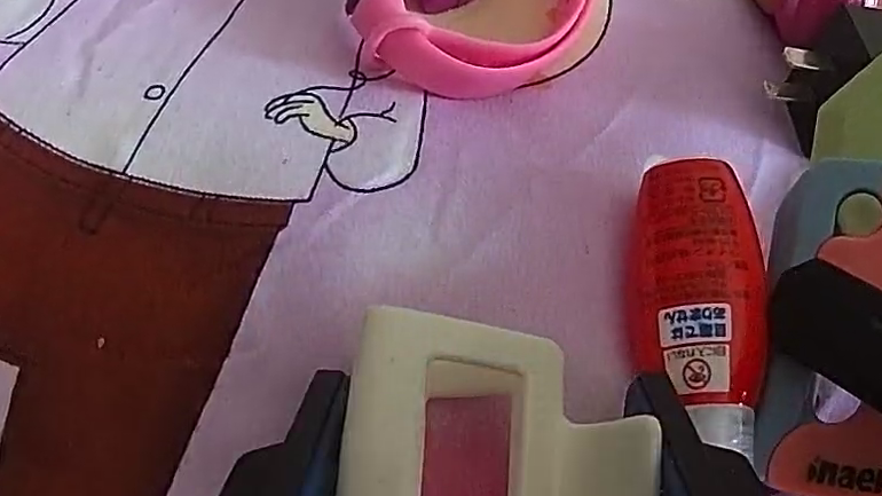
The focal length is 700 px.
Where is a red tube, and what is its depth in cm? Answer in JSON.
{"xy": [694, 257], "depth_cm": 13.5}
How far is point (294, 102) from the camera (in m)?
0.147
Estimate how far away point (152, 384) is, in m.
0.113
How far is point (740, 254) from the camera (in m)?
0.133
